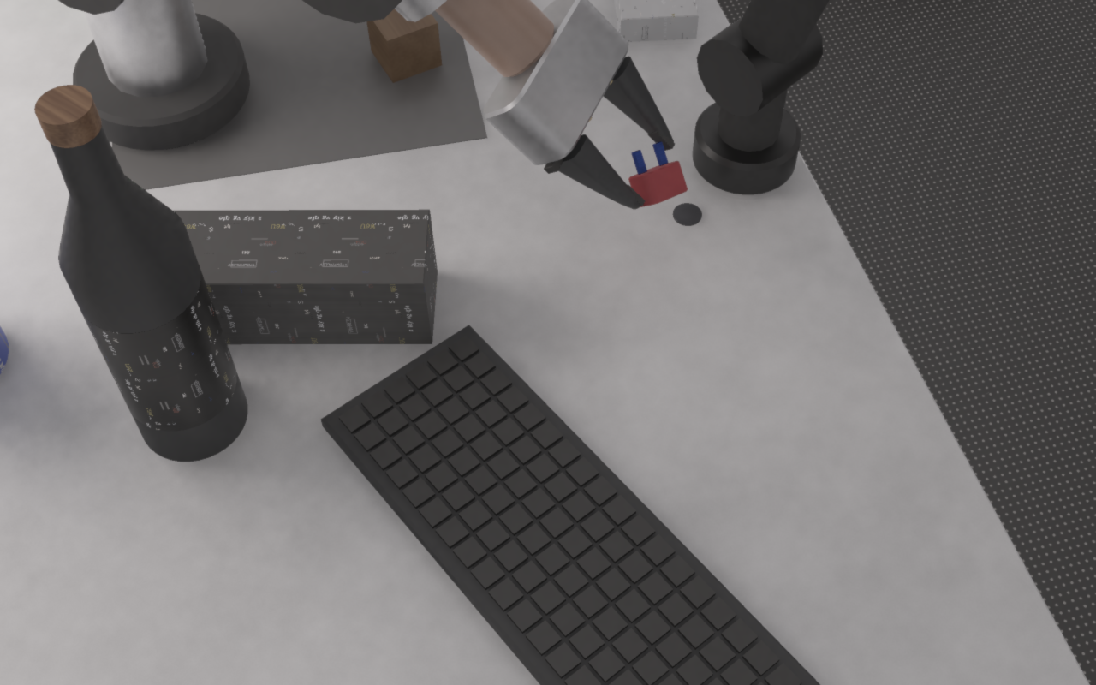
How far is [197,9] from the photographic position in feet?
3.904

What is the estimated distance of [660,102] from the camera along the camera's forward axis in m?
1.114

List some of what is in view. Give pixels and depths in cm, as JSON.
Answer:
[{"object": "block", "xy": [405, 44], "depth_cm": 110.5}, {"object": "bottle", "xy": [141, 291], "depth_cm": 76.1}]

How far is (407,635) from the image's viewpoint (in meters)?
0.831

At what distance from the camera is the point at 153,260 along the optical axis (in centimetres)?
75.9

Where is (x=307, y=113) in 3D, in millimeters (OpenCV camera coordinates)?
(-204, -194, 1109)

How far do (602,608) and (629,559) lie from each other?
3.8cm

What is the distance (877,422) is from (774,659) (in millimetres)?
206

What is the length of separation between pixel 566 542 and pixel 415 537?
103 mm

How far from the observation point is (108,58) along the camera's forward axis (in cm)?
104.9

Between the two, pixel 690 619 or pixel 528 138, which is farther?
pixel 528 138

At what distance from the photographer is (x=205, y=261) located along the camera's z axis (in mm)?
921

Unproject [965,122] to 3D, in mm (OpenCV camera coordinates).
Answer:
(747, -393, 2341)

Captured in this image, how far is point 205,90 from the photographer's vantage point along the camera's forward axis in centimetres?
107.7

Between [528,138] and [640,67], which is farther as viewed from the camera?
[640,67]

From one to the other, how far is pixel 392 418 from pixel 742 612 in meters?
0.272

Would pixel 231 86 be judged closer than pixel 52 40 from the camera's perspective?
Yes

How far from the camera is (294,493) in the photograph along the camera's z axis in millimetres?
893
